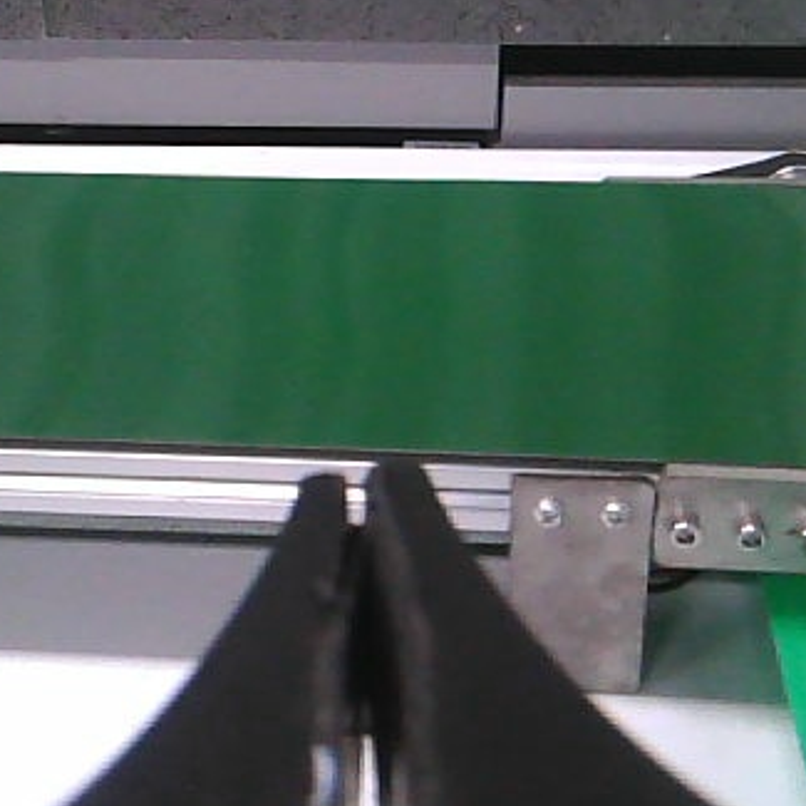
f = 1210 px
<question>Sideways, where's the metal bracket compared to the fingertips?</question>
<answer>Right 4.9 centimeters</answer>
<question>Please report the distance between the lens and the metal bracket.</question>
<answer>28.0 centimeters</answer>
